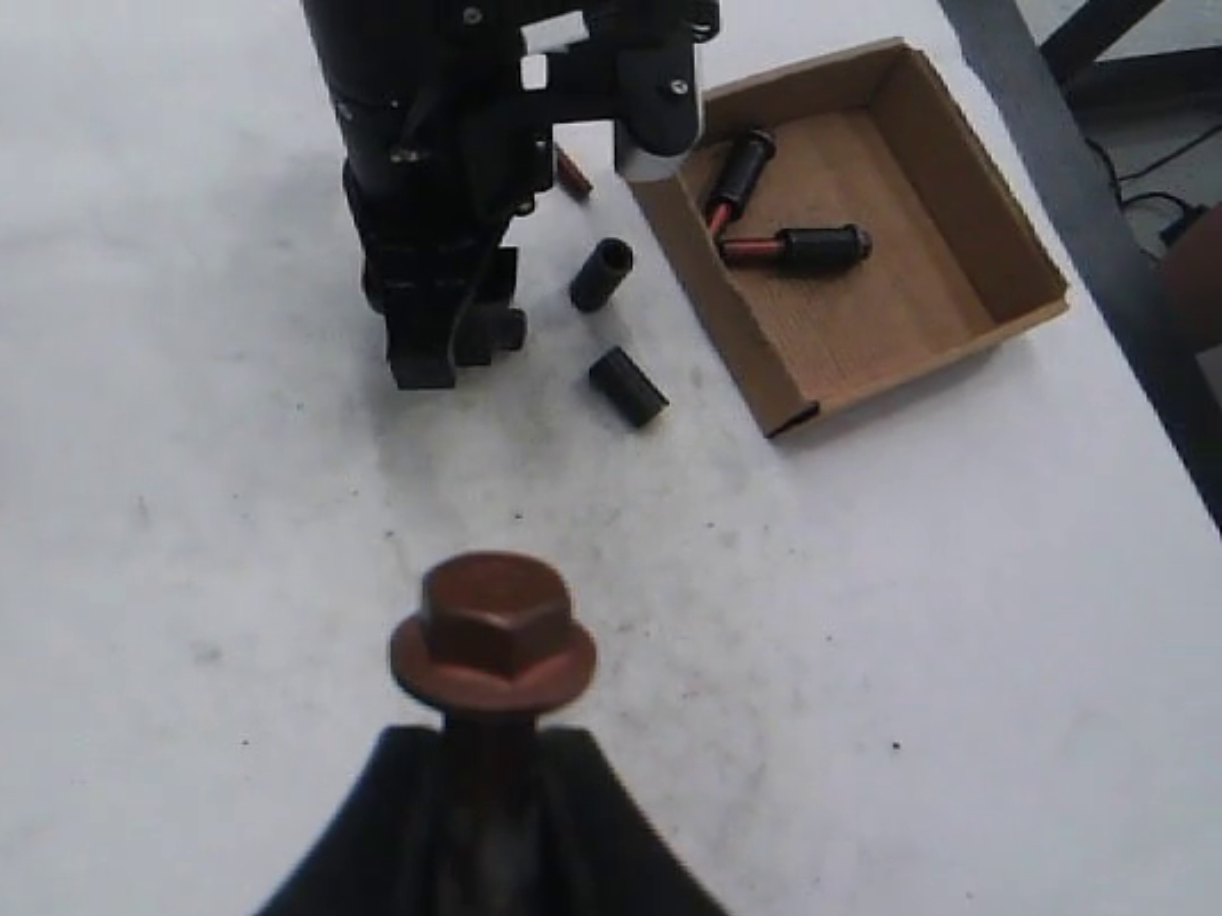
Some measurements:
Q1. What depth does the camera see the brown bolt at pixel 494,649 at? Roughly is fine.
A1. About 4 inches

